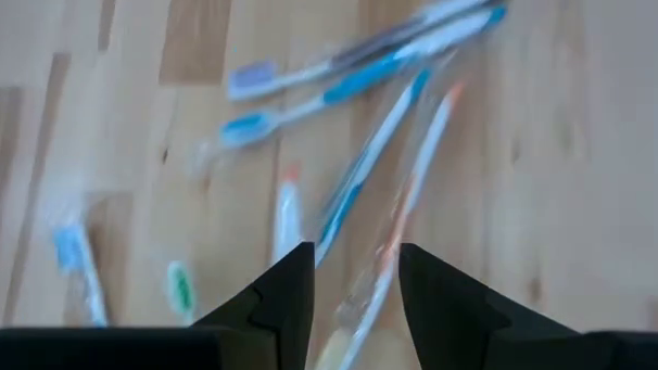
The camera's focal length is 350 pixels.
**Question:** Gripper pointing at the wrapped toothbrushes at column 355, row 75 with under 2cm of offset from its axis?
1. Yes
2. No
**Answer:** 2

**Question:** How far must the jaws travel forward to reach the level of the wrapped toothbrushes at column 355, row 75?
1. 28.3cm
2. 12.9cm
**Answer:** 2

